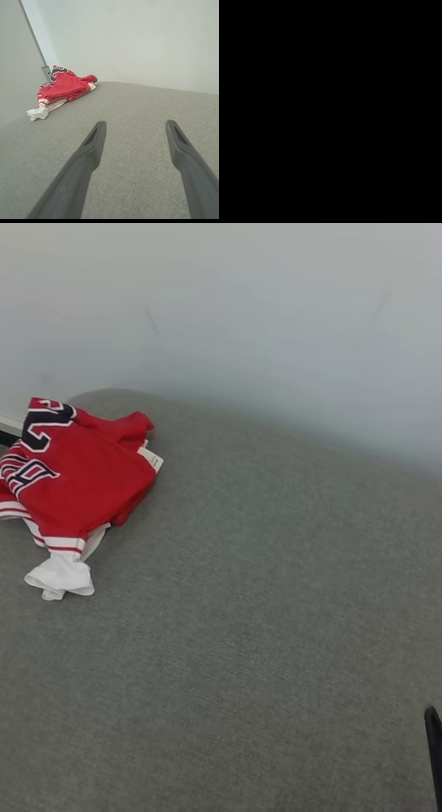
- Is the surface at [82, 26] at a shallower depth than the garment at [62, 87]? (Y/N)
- N
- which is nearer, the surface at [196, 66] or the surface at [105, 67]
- the surface at [196, 66]
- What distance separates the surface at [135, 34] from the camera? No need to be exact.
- The surface at [135, 34] sits about 24 inches away.
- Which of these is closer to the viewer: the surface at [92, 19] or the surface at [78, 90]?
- The surface at [78, 90] is closer.
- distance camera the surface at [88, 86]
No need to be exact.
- I'd say 20 inches.
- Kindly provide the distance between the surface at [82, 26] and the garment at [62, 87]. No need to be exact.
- Straight line: 18 inches.
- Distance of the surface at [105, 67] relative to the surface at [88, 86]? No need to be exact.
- It's about 13 inches.
